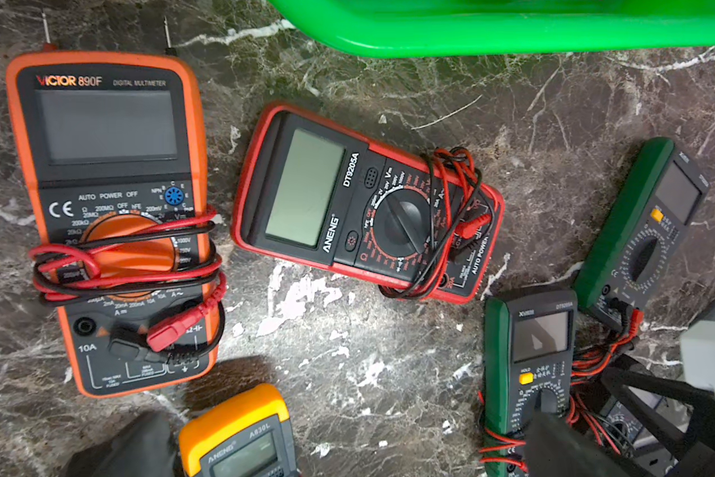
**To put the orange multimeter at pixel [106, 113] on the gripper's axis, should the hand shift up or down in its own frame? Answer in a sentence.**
In the tool frame, the vertical direction toward the orange multimeter at pixel [106, 113] is up.

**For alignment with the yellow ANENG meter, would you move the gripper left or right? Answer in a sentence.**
From the hand's current position, the yellow ANENG meter is to the left.

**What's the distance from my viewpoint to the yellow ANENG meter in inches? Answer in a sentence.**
The photo places the yellow ANENG meter at a depth of 9.4 inches.

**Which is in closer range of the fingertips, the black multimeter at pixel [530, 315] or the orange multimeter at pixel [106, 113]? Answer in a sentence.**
In the comparison of the black multimeter at pixel [530, 315] and the orange multimeter at pixel [106, 113], the gripper's nearest is the orange multimeter.

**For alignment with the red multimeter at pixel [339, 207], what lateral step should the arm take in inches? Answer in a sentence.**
The sideways correction needed to align the end effector with the red multimeter at pixel [339, 207] is 0.2 inches to the left.

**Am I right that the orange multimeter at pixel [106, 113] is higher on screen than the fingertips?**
Yes.

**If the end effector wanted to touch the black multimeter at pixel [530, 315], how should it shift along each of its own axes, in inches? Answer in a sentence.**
In the gripper's own frame, the offset from the fingertips to the black multimeter at pixel [530, 315] is 6.1 inches to the right, 4.9 inches down and 7.5 inches forward.

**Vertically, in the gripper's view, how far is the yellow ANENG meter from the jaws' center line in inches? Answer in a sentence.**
Aligning the fingers with the yellow ANENG meter, as seen in the wrist camera, takes a vertical move of 5.6 inches down.

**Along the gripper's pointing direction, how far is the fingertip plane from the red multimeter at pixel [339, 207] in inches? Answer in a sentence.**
Projected onto the approach axis, the distance from the fingertips to the red multimeter at pixel [339, 207] comes to 6.0 inches.

